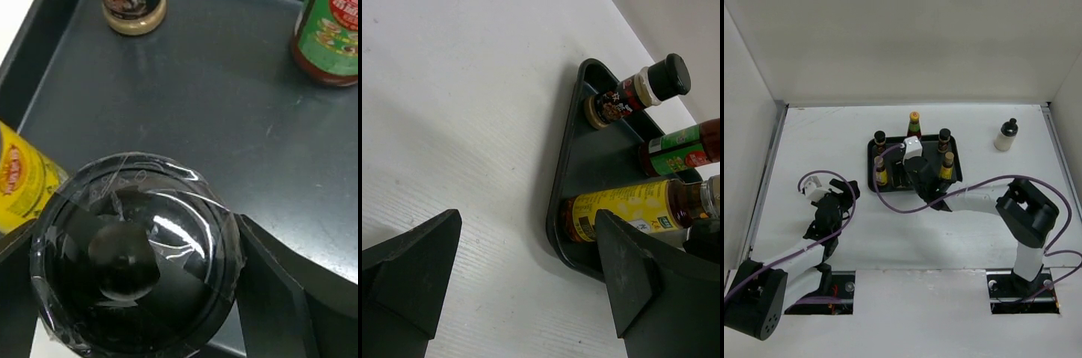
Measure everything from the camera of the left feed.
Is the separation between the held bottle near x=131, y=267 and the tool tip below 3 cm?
nope
